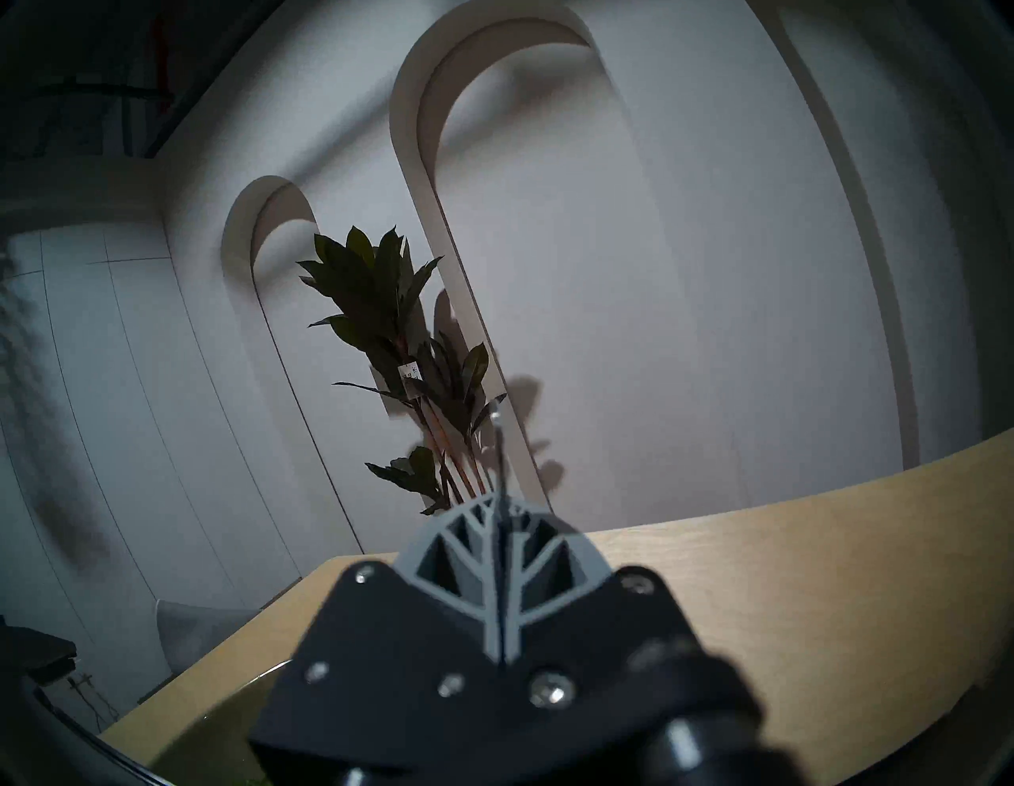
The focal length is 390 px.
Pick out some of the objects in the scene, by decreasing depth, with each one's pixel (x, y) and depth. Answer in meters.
gray chair: [187, 633], 1.560 m
green potted plant: [376, 290], 1.276 m

